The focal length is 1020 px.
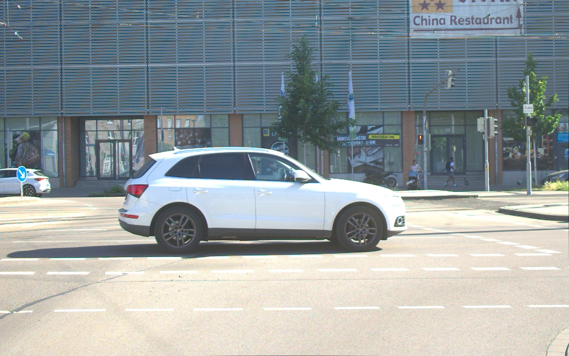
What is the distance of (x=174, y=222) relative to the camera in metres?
15.4

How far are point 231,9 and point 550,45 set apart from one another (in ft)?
64.4

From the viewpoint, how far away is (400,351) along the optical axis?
8.18 meters

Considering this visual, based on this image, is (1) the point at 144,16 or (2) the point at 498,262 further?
(1) the point at 144,16

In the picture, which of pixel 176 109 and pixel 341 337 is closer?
pixel 341 337

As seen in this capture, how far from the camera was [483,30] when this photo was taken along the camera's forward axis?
61906 mm

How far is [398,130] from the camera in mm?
62967

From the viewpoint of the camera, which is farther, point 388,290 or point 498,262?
point 498,262

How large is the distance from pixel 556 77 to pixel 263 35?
18.3 m

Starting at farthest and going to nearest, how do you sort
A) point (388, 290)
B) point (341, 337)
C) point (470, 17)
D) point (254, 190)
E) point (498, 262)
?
1. point (470, 17)
2. point (254, 190)
3. point (498, 262)
4. point (388, 290)
5. point (341, 337)

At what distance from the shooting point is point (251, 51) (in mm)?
62569

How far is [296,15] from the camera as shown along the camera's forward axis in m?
62.5

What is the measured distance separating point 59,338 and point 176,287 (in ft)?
11.3

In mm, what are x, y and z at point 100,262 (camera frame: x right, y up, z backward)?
(-2577, -1240, -14368)

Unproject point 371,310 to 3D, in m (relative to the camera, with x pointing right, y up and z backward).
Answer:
(0.90, -1.37, -10.33)

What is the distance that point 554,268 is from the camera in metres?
14.0

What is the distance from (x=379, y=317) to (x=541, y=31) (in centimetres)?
5505

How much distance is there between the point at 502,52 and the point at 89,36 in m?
25.4

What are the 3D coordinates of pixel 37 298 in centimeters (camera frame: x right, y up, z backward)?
(-264, -132, -1095)

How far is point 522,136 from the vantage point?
54.5 meters

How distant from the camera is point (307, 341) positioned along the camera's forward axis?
8624 mm

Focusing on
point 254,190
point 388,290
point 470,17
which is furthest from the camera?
point 470,17

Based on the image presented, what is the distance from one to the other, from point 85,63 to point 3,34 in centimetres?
552
